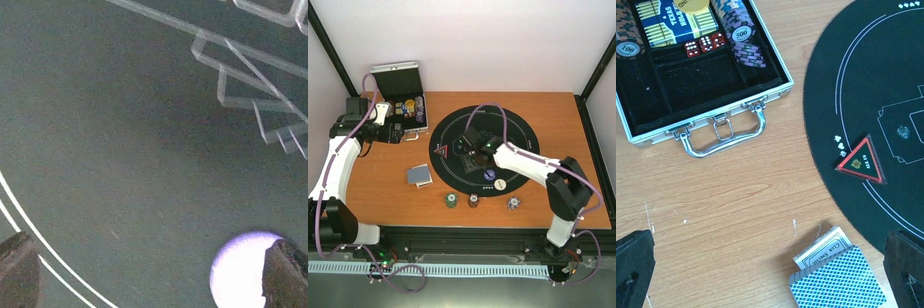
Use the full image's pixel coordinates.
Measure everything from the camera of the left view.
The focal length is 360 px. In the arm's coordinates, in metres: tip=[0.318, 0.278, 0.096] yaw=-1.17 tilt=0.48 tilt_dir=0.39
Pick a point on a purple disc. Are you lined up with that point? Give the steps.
Purple disc: at (241, 288)
Where the gripper would land: (155, 202)
Error right in the picture ≈ 0.042 m
Error up in the picture ≈ -0.042 m
Picture right, in the arm's axes = (cos(yaw), sin(yaw)) = (cos(-1.17), sin(-1.17)) = (0.390, -0.921)
Picture up, in the arm's axes = (-sin(yaw), cos(yaw)) = (0.921, 0.390)
Move = error right × picture right + error up × picture up = 0.042 × (0.390, -0.921) + (-0.042) × (0.921, 0.390) = (-0.022, -0.055) m
Target = tip + move = (0.318, 0.278) + (-0.022, -0.055) = (0.296, 0.223) m
Distance to move = √((-0.022)² + (-0.055)²) = 0.059 m
Lined up (within 0.02 m)? 0.059 ≥ 0.02, so no
